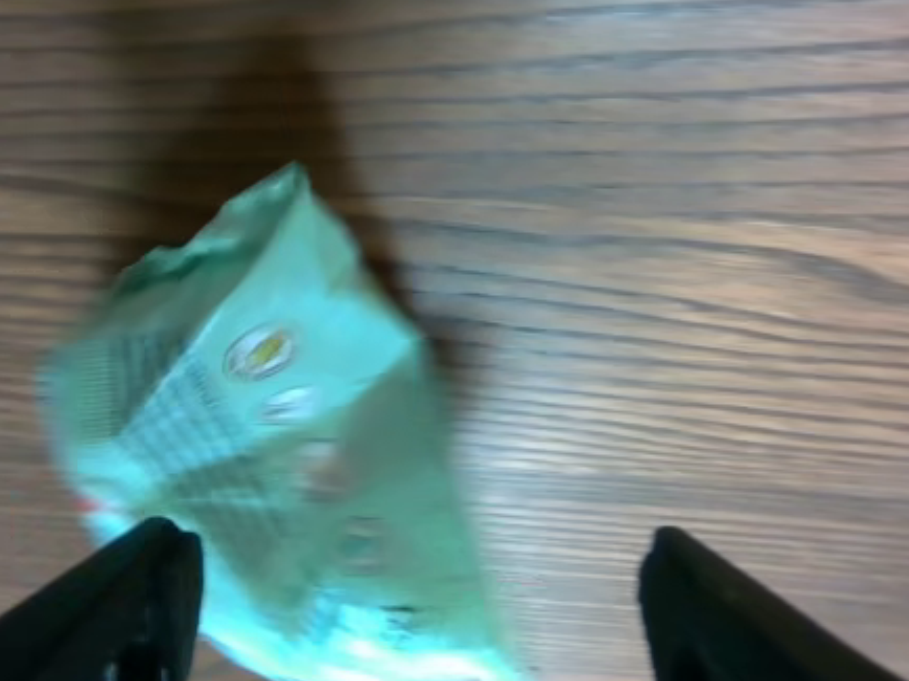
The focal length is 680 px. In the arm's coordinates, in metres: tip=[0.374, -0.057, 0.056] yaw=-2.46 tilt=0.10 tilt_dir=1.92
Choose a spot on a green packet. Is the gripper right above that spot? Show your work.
Green packet: at (248, 407)
Going straight down, the gripper lands at: (420, 321)
Offset right in the picture ~ -0.028 m
Offset up in the picture ~ 0.006 m (measured parallel to the ground, though from here the point appears below the landing spot)
Picture right, in the arm's axes = (cos(yaw), sin(yaw)) = (cos(-2.46), sin(-2.46)) = (-0.777, -0.630)
Picture up, in the arm's axes = (-sin(yaw), cos(yaw)) = (0.630, -0.777)
Move = offset right * picture right + offset up * picture up = -0.028 * (-0.777, -0.630) + 0.006 * (0.630, -0.777) = (0.026, 0.013) m
New position = tip + move = (0.374, -0.057) + (0.026, 0.013) = (0.400, -0.044) m
Length of the move = sqrt(0.026**2 + 0.013**2) = 0.029 m
Lined up (within 0.02 m)? 0.029 >= 0.02, so no
